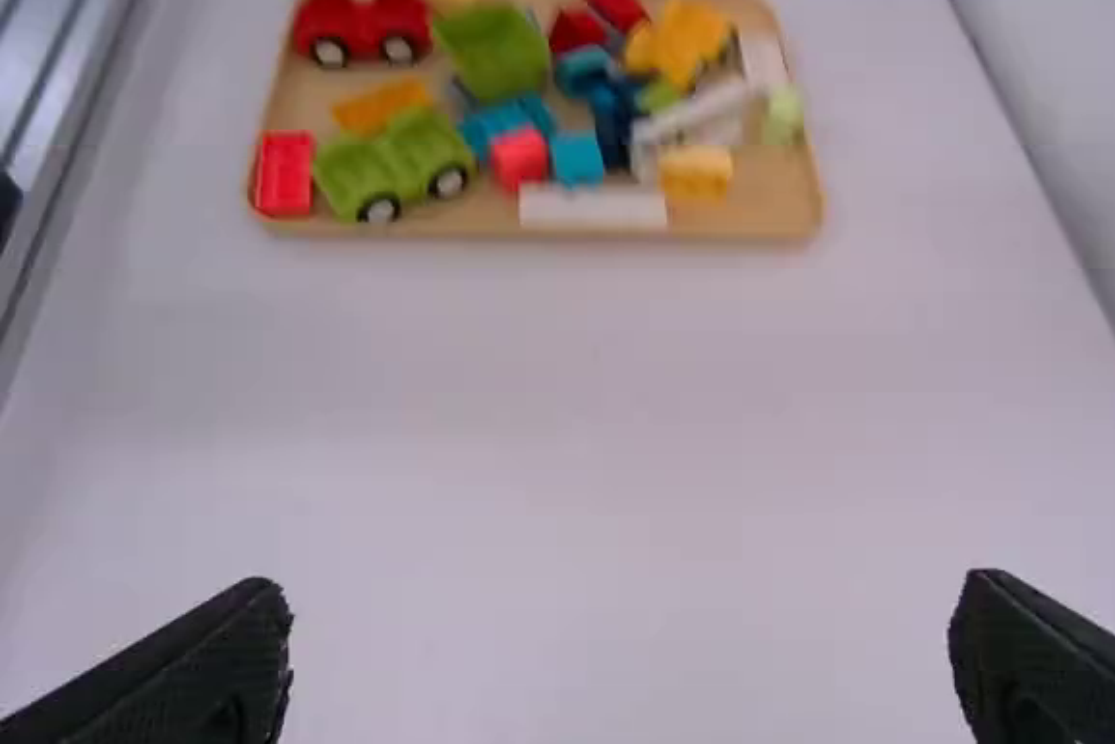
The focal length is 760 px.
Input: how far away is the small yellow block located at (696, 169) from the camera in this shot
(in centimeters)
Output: 49.2 centimeters
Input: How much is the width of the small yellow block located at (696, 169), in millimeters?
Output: 48 millimeters
